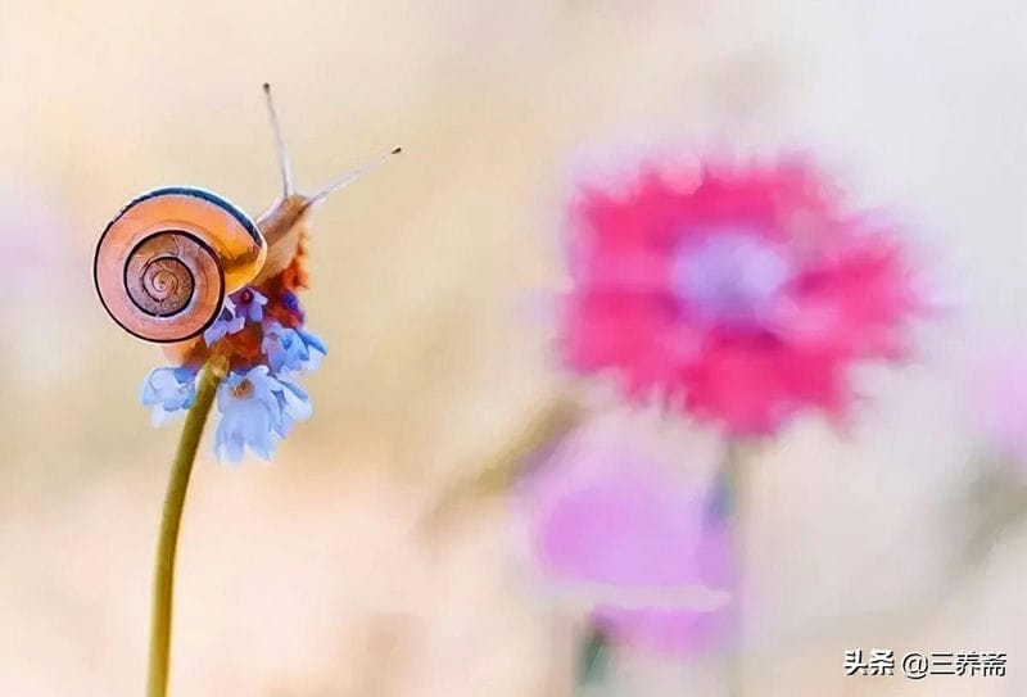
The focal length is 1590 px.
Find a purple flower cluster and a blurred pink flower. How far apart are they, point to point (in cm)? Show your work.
Purple flower cluster: pixel (248, 379), depth ≈ 17.9 cm
Blurred pink flower: pixel (732, 292), depth ≈ 17.7 cm
Gap across the image ≈ 5.5 cm
Depth gap = 17.9 − 17.7 = 0.2 cm
Distance = √(gap across the image² + depth gap²) = √(5.5² + 0.2²) = 5.5 cm
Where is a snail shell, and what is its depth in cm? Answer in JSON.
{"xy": [175, 262], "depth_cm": 17.6}
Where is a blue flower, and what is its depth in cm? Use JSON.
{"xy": [248, 415], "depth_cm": 17.9}
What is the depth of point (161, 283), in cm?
17.7
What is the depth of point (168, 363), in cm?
17.9
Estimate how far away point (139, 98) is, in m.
0.18
